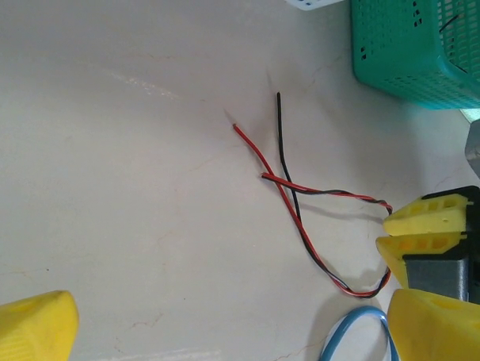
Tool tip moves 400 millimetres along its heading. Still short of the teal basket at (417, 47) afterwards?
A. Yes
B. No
B

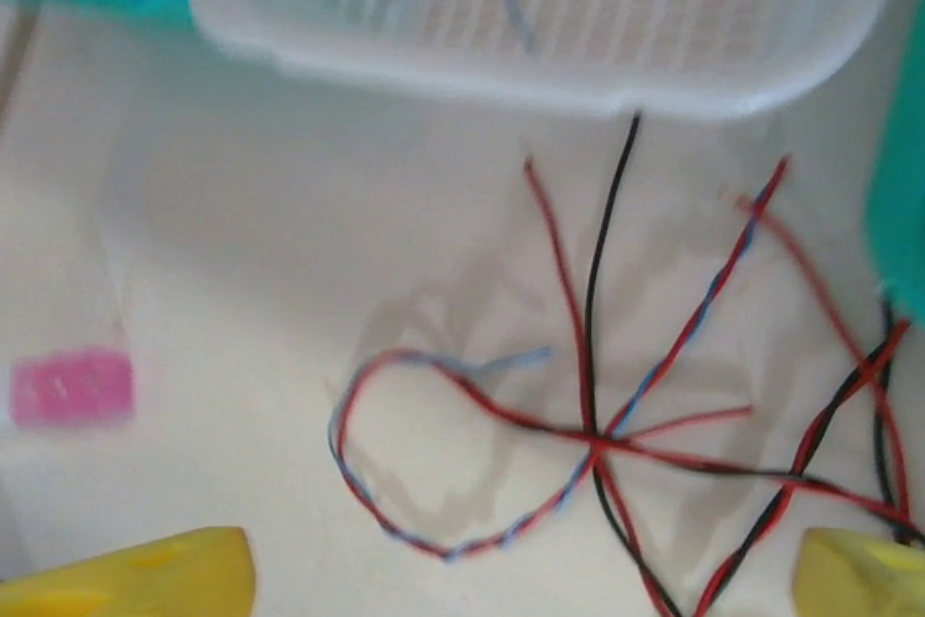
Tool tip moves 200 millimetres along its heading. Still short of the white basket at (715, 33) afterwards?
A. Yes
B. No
A

